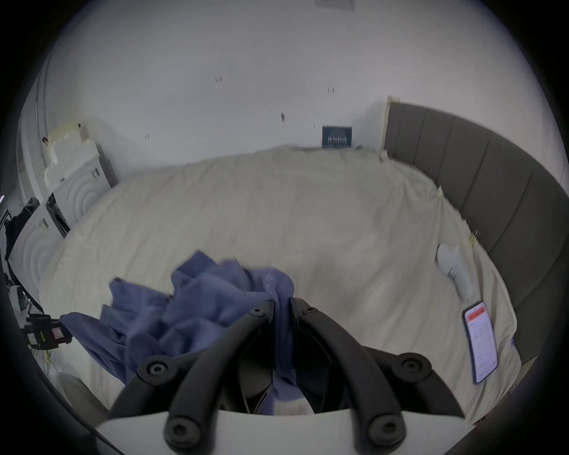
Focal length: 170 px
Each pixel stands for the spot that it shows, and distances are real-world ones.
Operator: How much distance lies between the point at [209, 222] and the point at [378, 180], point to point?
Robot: 55.2 cm
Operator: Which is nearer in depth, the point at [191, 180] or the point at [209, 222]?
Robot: The point at [209, 222]
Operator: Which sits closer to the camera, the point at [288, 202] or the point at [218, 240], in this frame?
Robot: The point at [218, 240]
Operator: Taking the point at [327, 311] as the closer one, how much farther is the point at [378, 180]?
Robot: 26.4 cm
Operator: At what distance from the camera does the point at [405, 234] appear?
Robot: 32.7 cm
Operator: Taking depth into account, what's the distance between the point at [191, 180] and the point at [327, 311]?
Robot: 71.4 cm
